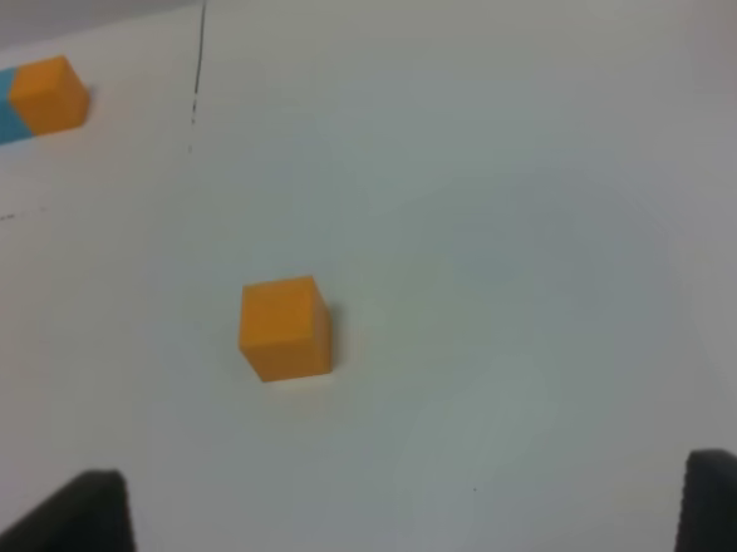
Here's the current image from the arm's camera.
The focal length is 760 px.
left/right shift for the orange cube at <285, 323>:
left by 37 mm
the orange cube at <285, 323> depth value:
348 mm
